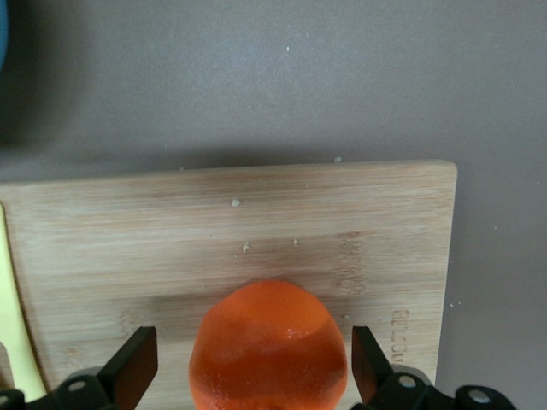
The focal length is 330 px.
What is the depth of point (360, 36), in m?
0.163
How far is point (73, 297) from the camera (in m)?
0.176
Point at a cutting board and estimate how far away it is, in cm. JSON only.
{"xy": [255, 231], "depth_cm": 17.2}
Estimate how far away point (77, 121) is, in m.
0.166
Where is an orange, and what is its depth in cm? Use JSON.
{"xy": [269, 345], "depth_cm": 13.4}
